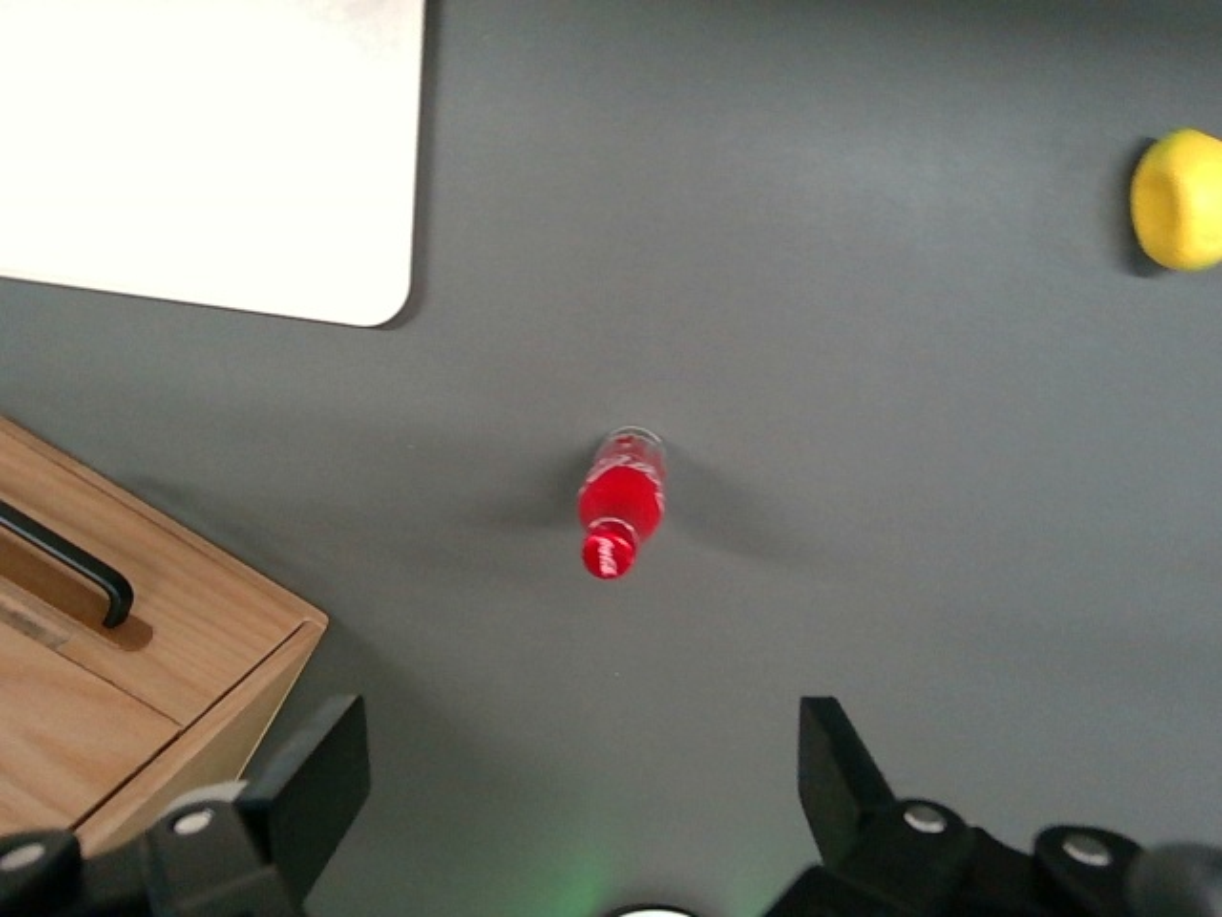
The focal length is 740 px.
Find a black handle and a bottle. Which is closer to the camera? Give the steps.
Black handle: pixel (14, 520), depth ≈ 46.9 cm
Bottle: pixel (621, 501), depth ≈ 42.1 cm
Comparison: 42.1 < 46.9
Answer: bottle
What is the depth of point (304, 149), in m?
0.517
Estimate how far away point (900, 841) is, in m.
0.091
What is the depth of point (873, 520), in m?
0.566
